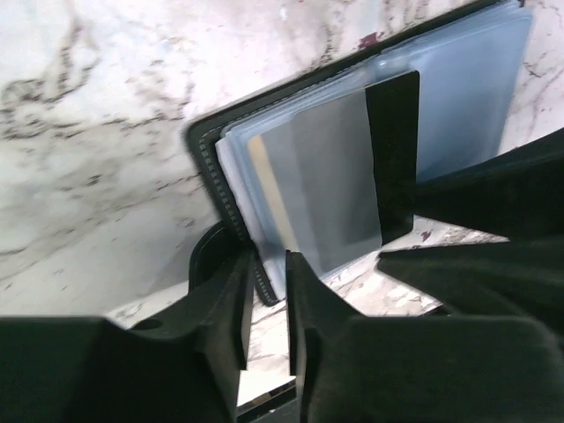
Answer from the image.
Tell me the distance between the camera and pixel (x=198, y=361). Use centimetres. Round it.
approximately 6 centimeters
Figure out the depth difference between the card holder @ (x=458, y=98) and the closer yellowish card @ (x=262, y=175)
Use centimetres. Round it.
approximately 2 centimeters
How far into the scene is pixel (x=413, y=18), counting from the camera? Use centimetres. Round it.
approximately 13 centimeters
